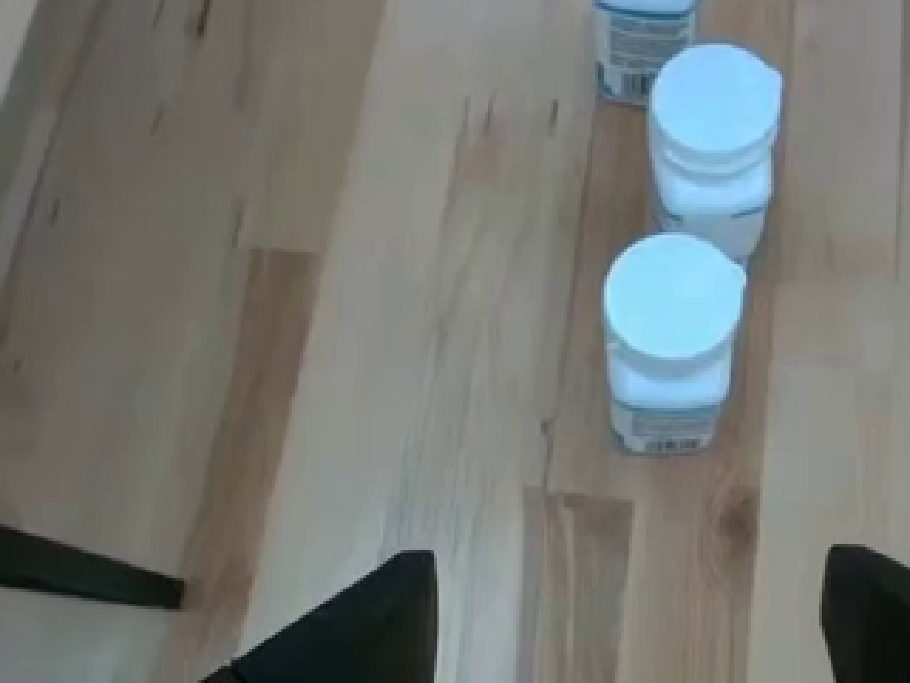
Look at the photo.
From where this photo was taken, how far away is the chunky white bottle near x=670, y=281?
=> In camera coordinates, the chunky white bottle near x=670, y=281 has a depth of 25.8cm.
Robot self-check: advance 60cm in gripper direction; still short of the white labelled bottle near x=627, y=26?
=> No.
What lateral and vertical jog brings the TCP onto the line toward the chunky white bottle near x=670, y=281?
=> Lining the jaws up with the chunky white bottle near x=670, y=281 requires a translation of 2.4cm right and 0.7cm up.
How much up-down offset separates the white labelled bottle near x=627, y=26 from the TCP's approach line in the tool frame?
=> In the end effector frame, the vertical misalignment between the approach axis and the white labelled bottle near x=627, y=26 is 8.0cm up.
